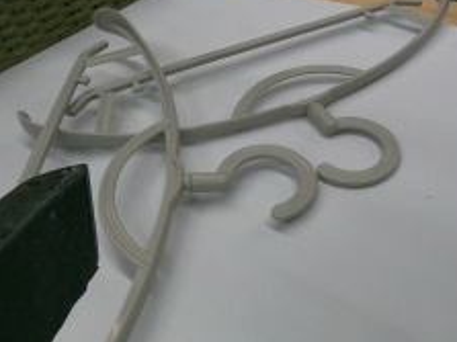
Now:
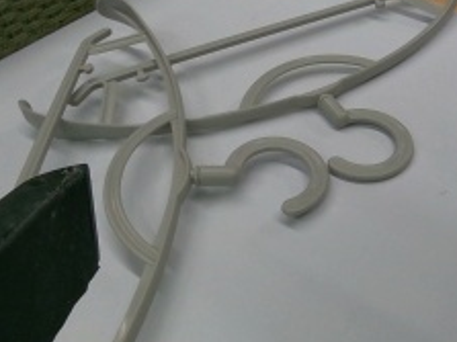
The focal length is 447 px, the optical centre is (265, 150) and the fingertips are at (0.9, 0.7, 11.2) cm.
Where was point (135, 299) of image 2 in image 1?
[127, 302]
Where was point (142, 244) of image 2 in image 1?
[135, 249]
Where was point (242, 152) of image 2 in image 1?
[233, 159]
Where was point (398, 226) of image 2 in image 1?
[385, 230]
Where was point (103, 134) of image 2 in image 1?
[99, 143]
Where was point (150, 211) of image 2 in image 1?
[143, 217]
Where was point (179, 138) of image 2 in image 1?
[172, 146]
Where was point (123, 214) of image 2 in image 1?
[118, 219]
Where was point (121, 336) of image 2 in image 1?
[113, 338]
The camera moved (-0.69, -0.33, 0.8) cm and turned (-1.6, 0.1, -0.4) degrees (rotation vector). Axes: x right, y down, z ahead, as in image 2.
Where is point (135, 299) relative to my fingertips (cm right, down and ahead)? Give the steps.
Match in image 1: (127, 302)
Lens distortion: small, but the shift is too small to rely on once the turn is undone
Estimated depth ≈ 21.9 cm
Right of the camera = (x − centre x) × depth ÷ focal length = (135 − 265) × 21.9 ÷ 447 = -6.4 cm
Down from the camera = (y − centre y) × depth ÷ focal length = (299 − 150) × 21.9 ÷ 447 = 7.3 cm
From the fingertips = (right, down, depth) − fingertips = (-6.4, 7.3, 21.9) − (0.9, 0.7, 11.2) = (-7.3, 6.6, 10.7) cm
Between the fingers? no
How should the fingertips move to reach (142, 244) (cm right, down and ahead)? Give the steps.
Match in image 1: (135, 249)
Lens distortion: small
Corrected for the turn = (135, 249) rotated by (1.6, -0.1, 0.4) degrees = (134, 235)
Parallax in y = 235 − 244 = -9 px, too small to triangulate
Estimated depth ≈ 24.2 cm
Right of the camera = (x − centre x) × depth ÷ focal length = (142 − 265) × 24.2 ÷ 447 = -6.7 cm
Down from the camera = (y − centre y) × depth ÷ focal length = (244 − 150) × 24.2 ÷ 447 = 5.1 cm
From the fingertips = (right, down, depth) − fingertips = (-6.7, 5.1, 24.2) − (0.9, 0.7, 11.2) = (-7.6, 4.4, 13.0) cm
Between the fingers? no
